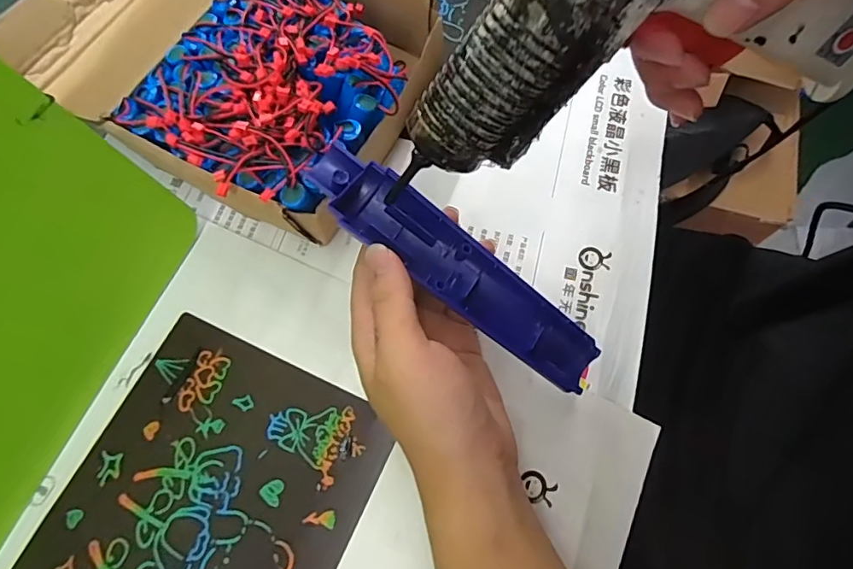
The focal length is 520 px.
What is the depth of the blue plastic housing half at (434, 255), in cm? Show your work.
Opposite edges: (314, 157), (587, 375)
Real size ≈ 17.6 cm
Size in the image = √((587 − 314)² + (375 − 157)²) = 349 px
Depth = focal length × real size ÷ size in the image = 520 × 17.6 ÷ 349 = 26.2 cm
